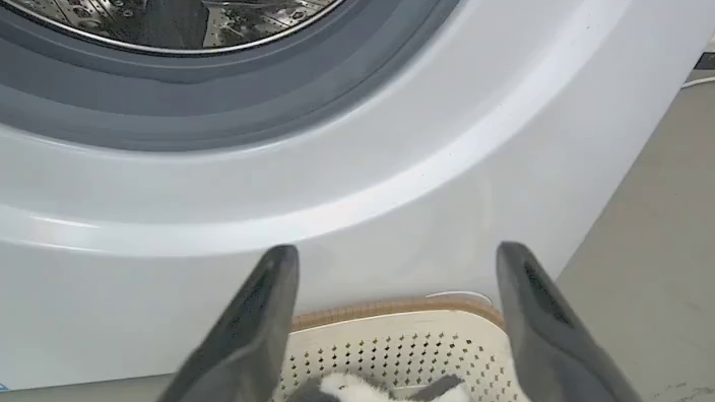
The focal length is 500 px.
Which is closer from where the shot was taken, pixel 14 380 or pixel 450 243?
pixel 450 243

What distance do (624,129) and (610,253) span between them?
16.15 inches

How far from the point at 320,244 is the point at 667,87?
0.824ft

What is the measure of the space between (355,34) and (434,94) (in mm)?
58

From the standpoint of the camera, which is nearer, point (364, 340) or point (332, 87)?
point (332, 87)

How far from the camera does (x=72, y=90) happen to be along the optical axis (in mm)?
298

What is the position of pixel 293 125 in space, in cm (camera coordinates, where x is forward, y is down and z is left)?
(30.7, -4.5, 3.9)

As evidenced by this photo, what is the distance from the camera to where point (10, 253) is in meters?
0.338

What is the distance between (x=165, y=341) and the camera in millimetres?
450

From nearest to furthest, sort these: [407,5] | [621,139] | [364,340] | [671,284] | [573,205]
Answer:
[407,5]
[621,139]
[573,205]
[364,340]
[671,284]

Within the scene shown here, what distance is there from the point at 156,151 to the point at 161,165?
11mm

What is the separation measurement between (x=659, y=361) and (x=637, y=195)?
277 millimetres

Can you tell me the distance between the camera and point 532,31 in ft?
0.896

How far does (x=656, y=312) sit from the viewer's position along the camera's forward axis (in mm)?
600

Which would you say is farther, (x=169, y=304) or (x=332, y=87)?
(x=169, y=304)

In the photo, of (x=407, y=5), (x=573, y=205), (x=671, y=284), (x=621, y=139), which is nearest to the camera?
(x=407, y=5)

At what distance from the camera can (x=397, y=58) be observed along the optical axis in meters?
0.280

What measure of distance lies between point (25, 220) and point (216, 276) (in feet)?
0.407

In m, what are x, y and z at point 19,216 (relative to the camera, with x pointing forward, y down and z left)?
(0.333, 0.011, 0.214)

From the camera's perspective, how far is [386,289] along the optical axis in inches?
16.70

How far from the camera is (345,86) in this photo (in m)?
0.289

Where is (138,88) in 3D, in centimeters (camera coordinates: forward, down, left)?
(31.9, -6.8, 13.3)

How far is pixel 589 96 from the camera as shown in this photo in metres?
0.288
